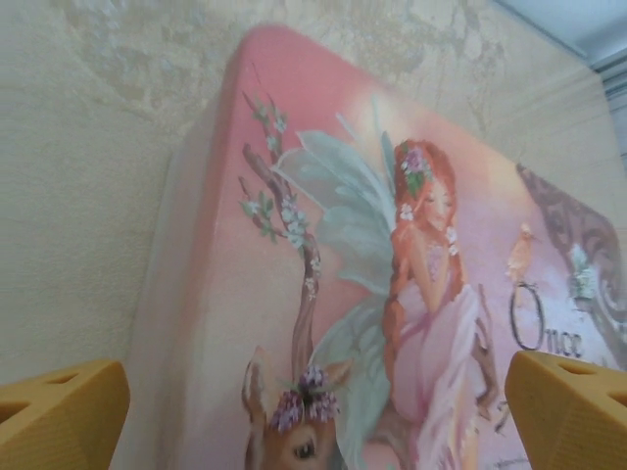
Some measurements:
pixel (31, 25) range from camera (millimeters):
150
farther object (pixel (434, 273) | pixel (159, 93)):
pixel (159, 93)
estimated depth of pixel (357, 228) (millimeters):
109
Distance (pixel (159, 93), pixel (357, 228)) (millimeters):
122
